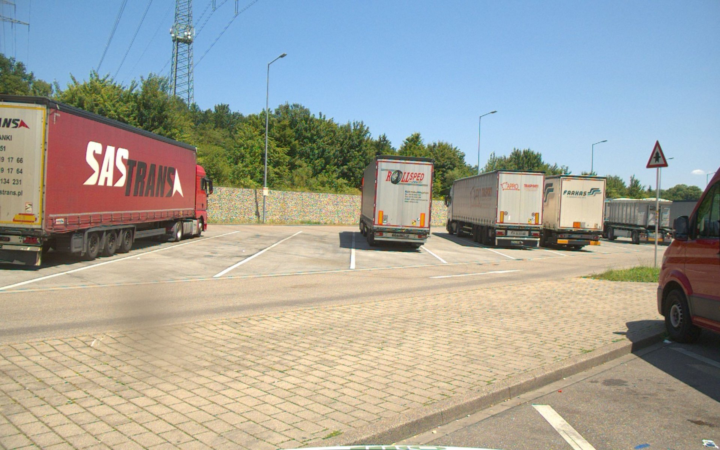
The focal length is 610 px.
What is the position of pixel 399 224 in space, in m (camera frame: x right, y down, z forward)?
(1.47, 0.13, 26.67)

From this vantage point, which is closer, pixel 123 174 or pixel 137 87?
pixel 123 174

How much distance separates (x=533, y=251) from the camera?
1211 inches

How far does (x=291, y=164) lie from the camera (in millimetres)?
55764

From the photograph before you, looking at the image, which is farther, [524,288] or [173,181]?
[173,181]

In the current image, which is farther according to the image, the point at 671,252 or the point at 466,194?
the point at 466,194

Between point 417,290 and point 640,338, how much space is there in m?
5.77

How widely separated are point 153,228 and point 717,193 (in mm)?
20730

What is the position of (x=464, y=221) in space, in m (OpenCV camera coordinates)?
(7.04, 0.00, 43.04)

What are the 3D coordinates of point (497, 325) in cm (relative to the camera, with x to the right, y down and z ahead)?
(180, 136, 830)

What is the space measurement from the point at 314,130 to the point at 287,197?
9.55m

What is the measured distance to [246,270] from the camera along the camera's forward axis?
682 inches

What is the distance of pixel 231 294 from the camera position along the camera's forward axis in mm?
11770

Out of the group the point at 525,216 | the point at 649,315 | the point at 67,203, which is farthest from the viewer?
the point at 525,216

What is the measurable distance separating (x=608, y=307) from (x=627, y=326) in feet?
5.84

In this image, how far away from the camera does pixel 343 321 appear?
813cm

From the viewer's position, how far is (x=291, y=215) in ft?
166

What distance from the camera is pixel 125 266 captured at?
16.6 metres

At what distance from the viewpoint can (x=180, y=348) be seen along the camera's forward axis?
632 centimetres

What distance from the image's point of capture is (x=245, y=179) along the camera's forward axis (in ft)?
164

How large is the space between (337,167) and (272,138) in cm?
783

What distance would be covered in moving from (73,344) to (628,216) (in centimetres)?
4796

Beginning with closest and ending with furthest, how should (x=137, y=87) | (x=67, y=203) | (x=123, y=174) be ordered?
(x=67, y=203)
(x=123, y=174)
(x=137, y=87)
